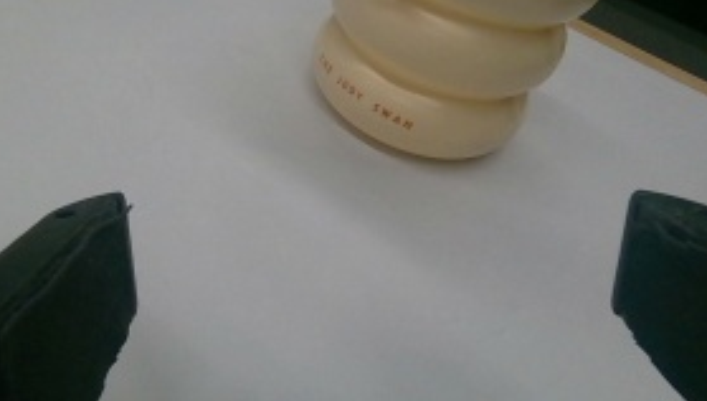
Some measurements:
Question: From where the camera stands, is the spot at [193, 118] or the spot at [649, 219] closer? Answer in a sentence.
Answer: The closer one is the spot at [649, 219].

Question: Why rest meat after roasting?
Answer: Resting helps the meat hold on to its juices when it is cut.

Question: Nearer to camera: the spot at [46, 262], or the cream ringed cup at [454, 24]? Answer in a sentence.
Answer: That's the spot at [46, 262].

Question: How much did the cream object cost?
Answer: I can't tell its price from the photo.

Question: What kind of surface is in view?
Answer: It is a plain, smooth white surface.

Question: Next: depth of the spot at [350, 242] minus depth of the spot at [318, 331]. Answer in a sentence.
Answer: The spot at [350, 242] sits 3.0 cm further back.

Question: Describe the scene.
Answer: A cream object with stacked, rounded rings stands near the top of the view, with small reddish lettering around its base. Two dark gripper fingers reach in from the left and right, with empty space between them. A tan edge and a dark area show in the top right corner.

